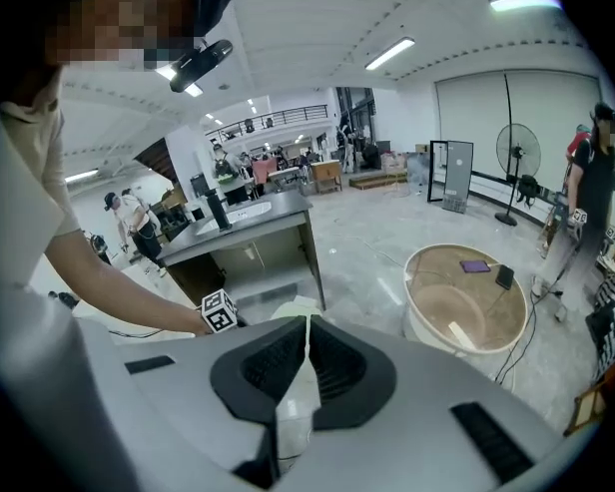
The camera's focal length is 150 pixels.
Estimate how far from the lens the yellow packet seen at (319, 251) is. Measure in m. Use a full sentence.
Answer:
I'd need a view that shows the yellow packet, and this one doesn't.
